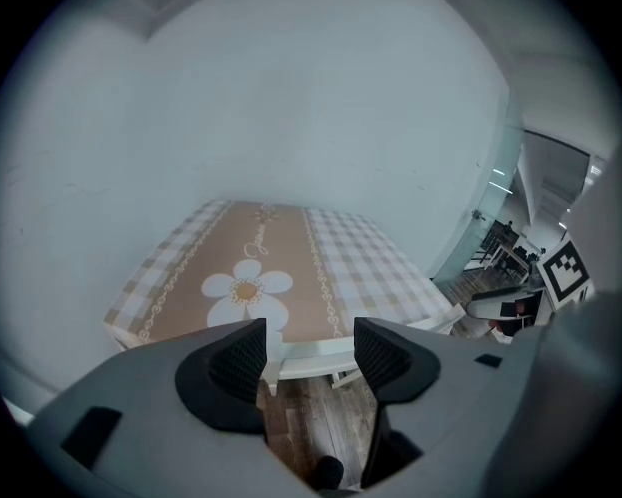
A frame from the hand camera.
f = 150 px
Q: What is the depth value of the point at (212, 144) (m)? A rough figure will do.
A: Approx. 0.51 m.
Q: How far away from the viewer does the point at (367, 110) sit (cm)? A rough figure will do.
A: Approx. 53 cm.
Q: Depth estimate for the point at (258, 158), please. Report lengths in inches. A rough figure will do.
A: Approx. 23 in.
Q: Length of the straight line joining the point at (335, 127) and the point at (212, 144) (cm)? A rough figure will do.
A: Approx. 55 cm.
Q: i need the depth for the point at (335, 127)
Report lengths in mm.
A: Approx. 561 mm.
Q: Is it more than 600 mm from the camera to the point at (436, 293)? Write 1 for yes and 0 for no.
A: 0
